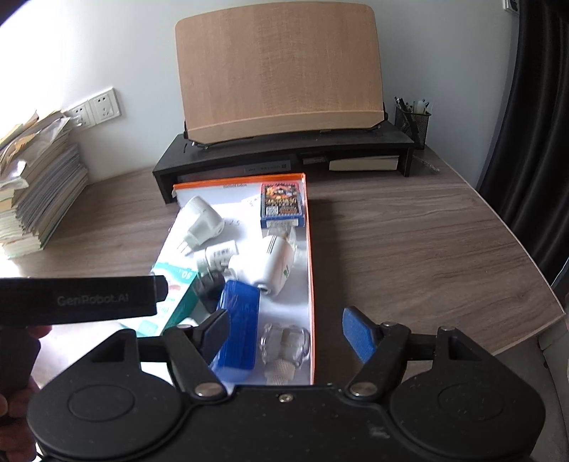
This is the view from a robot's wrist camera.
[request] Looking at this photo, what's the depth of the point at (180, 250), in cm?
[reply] 36.5 cm
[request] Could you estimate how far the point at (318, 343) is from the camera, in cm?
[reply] 26.7 cm
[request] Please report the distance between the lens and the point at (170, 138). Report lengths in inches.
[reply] 23.3 in
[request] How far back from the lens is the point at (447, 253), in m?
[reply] 0.337 m
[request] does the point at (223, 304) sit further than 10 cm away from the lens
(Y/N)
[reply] Y
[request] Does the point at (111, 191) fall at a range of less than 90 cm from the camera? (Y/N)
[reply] Y
